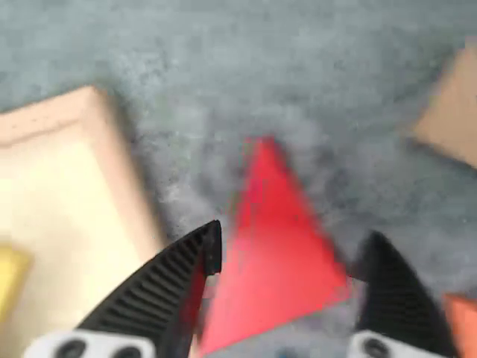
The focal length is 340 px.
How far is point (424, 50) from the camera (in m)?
0.11
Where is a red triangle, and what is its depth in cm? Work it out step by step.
Pixel: (280, 275)
Edges: (229, 244), (346, 277)
Size in pixels = √((346 - 229)² + (277 - 244)²) = 122 px
True size ≈ 4.6 cm
Distance = focal length × true size / size in pixels = 340 × 4.6 / 122 = 12.8 cm
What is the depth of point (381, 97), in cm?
11.8
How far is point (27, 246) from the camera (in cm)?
15.2
